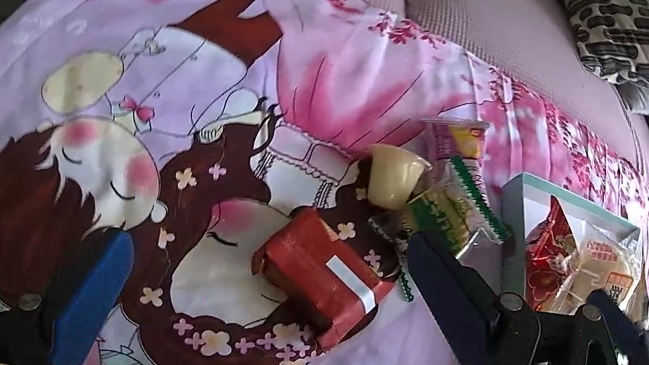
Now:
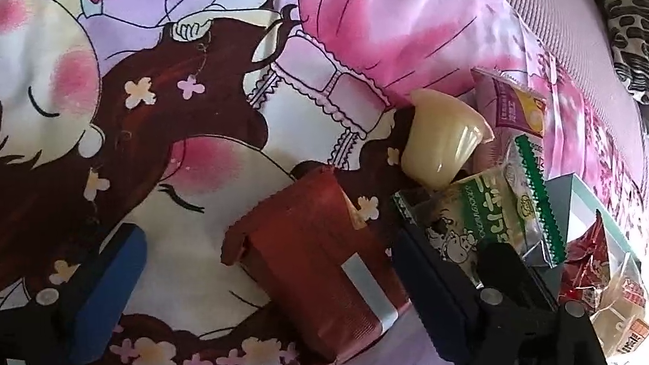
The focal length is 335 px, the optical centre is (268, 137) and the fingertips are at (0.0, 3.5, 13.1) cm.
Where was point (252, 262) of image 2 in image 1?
[272, 273]
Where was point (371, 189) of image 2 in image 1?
[347, 218]
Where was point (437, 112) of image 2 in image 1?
[385, 159]
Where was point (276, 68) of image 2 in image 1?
[270, 150]
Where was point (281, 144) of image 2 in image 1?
[280, 199]
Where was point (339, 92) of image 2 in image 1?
[315, 158]
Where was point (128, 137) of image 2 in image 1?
[183, 207]
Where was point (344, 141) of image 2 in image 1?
[322, 190]
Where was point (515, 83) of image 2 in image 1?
[456, 120]
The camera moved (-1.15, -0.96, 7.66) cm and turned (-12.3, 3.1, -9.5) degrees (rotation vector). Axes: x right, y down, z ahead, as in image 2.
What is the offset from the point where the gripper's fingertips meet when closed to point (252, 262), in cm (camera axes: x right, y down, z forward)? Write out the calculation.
Same point in image 1: (272, 273)
Lens distortion: small
Without the rotation = (272, 273) rotated by (12.3, -3.1, 9.5) degrees = (239, 193)
Parallax in y = 193 - 262 = -69 px
Pixels from centre = 193 - 137 = 56 px
Depth = (focal length * move down - pixels from centre * move ahead) / parallax = (335 * (-0.96) - 56 * 7.66) / (-69) = (-321.6 - 428.96) / (-69) = -750.56 / (-69) = 10.9 cm
Right of the camera: about -0.5 cm
Down from the camera: about 4.3 cm
Offset = (right, down, depth) - fingertips = (-0.5, 4.3, 10.9) - (0.0, 3.5, 13.1) = (-0.5, 0.8, -2.2) cm
Between the fingers? yes
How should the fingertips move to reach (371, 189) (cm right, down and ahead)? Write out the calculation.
Same point in image 1: (347, 218)
Lens distortion: small
Without the rotation = (347, 218) rotated by (12.3, -3.1, 9.5) degrees = (318, 154)
Parallax in x = 318 - 371 = -53 px
Pixels from centre = 318 - 268 = 50 px
Depth = (focal length * move right - pixels from centre * move ahead) / parallax = (335 * (-1.15) - 50 * 7.66) / (-53) = (-385.25 - 383) / (-53) = -768.25 / (-53) = 14.5 cm
Right of the camera: about 4.7 cm
Down from the camera: about 2.4 cm
Offset = (right, down, depth) - fingertips = (4.7, 2.4, 14.5) - (0.0, 3.5, 13.1) = (4.7, -1.1, 1.4) cm
Between the fingers? no
